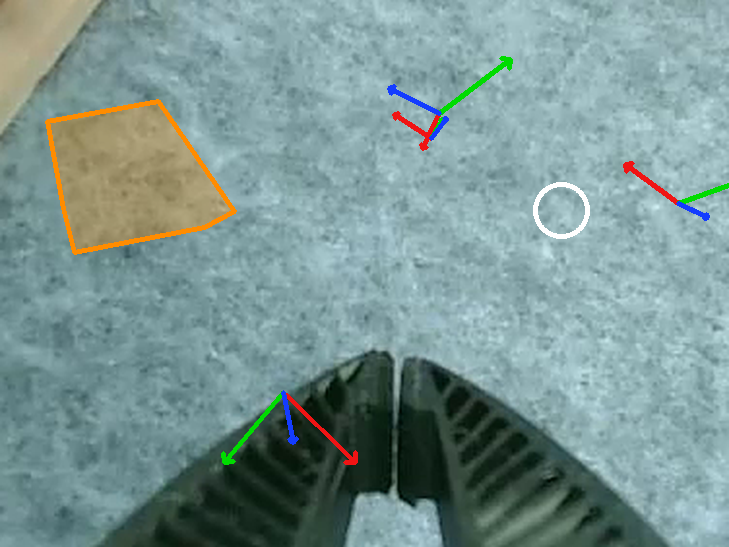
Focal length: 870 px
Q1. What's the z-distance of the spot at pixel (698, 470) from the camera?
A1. 0.156 m

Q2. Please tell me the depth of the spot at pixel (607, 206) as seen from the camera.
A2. 0.167 m

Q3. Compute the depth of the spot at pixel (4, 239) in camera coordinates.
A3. 0.156 m

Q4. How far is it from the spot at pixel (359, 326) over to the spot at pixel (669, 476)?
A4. 0.062 m

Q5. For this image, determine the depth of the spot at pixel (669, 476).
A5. 0.155 m

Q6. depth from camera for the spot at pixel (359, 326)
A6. 0.157 m

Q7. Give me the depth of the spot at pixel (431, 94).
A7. 0.170 m

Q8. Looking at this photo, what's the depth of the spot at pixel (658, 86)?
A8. 0.175 m

